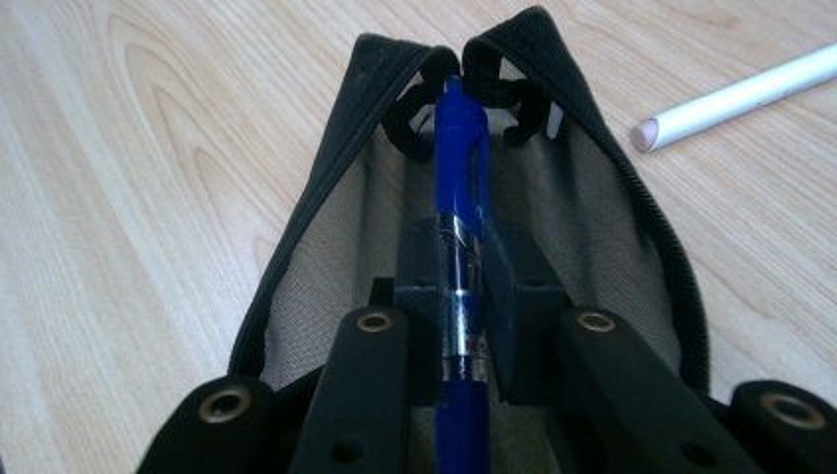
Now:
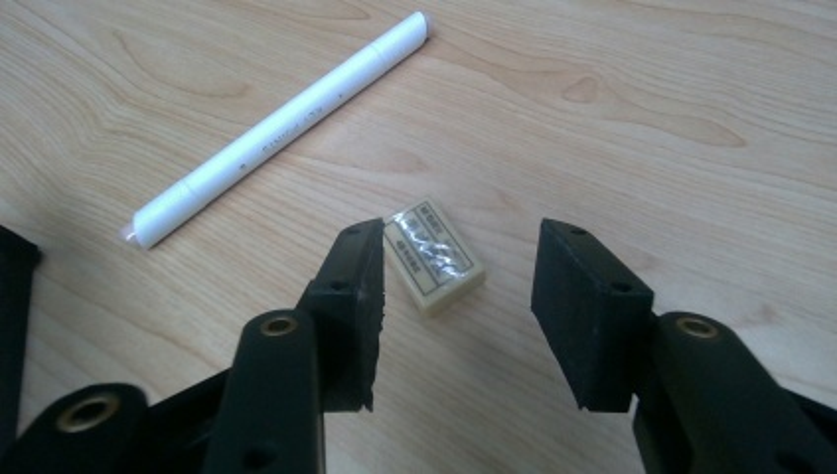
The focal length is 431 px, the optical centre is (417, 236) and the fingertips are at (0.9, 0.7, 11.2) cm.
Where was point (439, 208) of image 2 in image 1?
out of view
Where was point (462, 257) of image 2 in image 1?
out of view
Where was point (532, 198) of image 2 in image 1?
out of view
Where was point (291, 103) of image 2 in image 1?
[808, 56]
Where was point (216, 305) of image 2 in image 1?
[715, 223]
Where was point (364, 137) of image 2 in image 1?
out of view
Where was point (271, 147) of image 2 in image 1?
[787, 92]
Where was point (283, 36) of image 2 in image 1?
out of view
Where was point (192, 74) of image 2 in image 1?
out of view
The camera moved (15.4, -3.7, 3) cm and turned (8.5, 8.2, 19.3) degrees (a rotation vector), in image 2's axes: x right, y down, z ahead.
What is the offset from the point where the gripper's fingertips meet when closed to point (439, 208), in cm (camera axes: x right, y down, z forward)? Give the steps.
Match in image 1: out of view, so can't triangulate
Depth by eye ~ 13.7 cm
Right of the camera = (x - centre x) * depth / focal length = (439 - 417) * 13.7 / 431 = 0.7 cm
Down from the camera = (y - centre y) * depth / focal length = (208 - 236) * 13.7 / 431 = -0.9 cm
Offset = (right, down, depth) - fingertips = (0.7, -0.9, 13.7) - (0.9, 0.7, 11.2) = (-0.2, -1.6, 2.5) cm
Between the fingers? no
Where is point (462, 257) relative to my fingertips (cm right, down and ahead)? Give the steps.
Match in image 1: out of view, so can't triangulate
Depth by eye ~ 12.9 cm
Right of the camera = (x - centre x) * depth / focal length = (462 - 417) * 12.9 / 431 = 1.3 cm
Down from the camera = (y - centre y) * depth / focal length = (257 - 236) * 12.9 / 431 = 0.6 cm
Offset = (right, down, depth) - fingertips = (1.3, 0.6, 12.9) - (0.9, 0.7, 11.2) = (0.4, -0.1, 1.7) cm
Between the fingers? no
